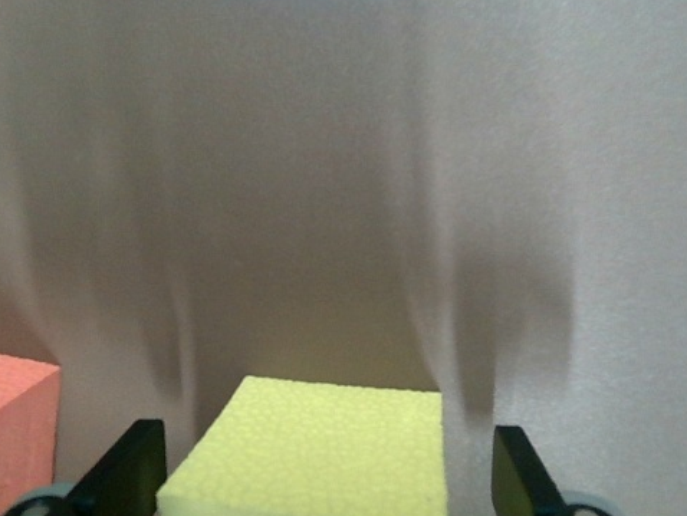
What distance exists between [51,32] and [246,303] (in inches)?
3.76

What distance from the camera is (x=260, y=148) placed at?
0.157 metres

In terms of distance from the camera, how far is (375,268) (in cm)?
15.9

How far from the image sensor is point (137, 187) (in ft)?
0.540

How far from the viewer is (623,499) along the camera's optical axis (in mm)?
161

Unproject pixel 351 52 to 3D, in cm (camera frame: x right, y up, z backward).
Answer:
(0.2, 5.6, -14.9)

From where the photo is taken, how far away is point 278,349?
0.551 ft

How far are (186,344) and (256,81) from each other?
0.265 ft

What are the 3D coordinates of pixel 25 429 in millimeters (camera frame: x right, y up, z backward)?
(-93, -50, -167)

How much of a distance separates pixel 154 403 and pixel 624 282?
0.144 metres

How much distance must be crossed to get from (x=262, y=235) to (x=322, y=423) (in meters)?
0.055

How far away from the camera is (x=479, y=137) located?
14.8 centimetres

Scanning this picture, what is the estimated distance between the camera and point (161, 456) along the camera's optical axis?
6.00 inches

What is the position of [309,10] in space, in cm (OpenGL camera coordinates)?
(-0.9, 6.7, -14.8)

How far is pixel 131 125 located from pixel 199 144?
0.068 ft

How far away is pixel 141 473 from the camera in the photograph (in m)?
0.139

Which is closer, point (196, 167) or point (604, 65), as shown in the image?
point (604, 65)

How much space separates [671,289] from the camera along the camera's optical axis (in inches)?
5.84

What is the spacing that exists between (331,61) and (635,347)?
0.380 ft

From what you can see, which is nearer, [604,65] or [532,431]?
[604,65]
